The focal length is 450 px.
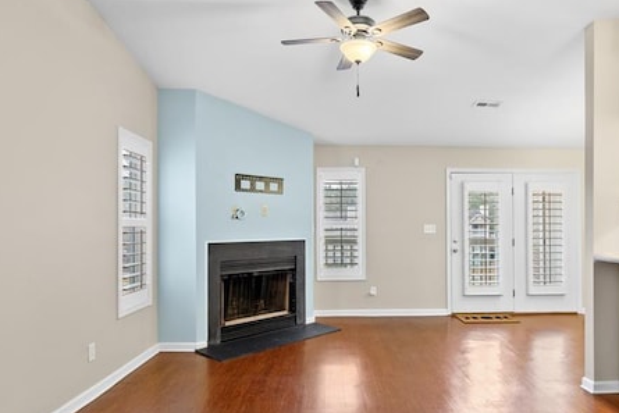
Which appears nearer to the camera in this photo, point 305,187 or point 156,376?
point 156,376

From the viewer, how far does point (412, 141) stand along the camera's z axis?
20.0ft

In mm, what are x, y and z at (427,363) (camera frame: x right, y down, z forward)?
(1084, 1433, 4030)

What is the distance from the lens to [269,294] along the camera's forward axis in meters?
5.47

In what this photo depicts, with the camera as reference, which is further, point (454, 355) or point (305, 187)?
point (305, 187)

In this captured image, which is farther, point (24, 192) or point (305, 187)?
point (305, 187)

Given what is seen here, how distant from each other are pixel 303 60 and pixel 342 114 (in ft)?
4.27

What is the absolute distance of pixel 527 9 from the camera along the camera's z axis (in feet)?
9.71

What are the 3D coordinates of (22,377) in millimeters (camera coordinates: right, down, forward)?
(-1628, 982, 2733)

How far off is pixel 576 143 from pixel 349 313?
394 centimetres

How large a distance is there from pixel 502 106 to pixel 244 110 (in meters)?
2.85

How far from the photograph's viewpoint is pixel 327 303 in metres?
6.32

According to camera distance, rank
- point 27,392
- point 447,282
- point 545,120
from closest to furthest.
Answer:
point 27,392 → point 545,120 → point 447,282

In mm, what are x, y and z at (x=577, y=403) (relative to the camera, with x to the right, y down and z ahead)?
(1874, 1378, 2991)

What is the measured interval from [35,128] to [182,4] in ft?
4.11

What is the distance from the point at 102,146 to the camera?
364 centimetres

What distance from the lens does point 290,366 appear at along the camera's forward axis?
404 centimetres

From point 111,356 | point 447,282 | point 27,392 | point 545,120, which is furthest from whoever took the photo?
point 447,282

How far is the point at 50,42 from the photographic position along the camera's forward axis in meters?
3.05

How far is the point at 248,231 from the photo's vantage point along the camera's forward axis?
5.15 metres

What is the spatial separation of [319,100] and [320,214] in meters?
1.97

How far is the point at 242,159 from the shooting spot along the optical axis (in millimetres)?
5095

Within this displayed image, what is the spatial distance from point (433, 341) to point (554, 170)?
324 cm
